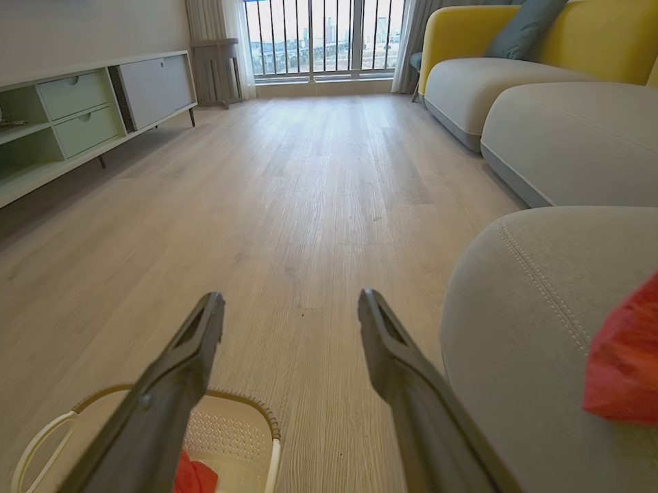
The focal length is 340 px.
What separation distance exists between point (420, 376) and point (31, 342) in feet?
3.300

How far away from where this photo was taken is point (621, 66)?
1570mm

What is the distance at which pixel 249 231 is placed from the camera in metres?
1.184

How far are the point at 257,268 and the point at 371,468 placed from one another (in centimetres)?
60.6

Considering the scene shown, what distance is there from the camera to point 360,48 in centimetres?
356.3

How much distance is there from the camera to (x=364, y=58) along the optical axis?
3.620 meters

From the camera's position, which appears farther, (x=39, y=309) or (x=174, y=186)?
(x=174, y=186)

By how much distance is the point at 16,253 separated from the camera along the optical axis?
1068 millimetres

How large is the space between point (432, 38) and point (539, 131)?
183.2 centimetres

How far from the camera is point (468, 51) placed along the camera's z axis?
2558 millimetres

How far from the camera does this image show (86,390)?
2.074 ft

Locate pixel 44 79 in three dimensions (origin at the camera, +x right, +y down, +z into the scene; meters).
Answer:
(-1.078, -0.639, 1.155)

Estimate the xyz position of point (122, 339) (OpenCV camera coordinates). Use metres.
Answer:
(-0.487, 0.223, 0.752)

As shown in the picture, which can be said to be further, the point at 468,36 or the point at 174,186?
the point at 468,36

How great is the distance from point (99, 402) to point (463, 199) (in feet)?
4.292

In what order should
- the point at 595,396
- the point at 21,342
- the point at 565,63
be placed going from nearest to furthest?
the point at 595,396 → the point at 21,342 → the point at 565,63

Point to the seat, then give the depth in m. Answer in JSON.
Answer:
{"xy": [522, 309], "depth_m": 0.372}

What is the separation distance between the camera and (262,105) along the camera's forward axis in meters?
3.245
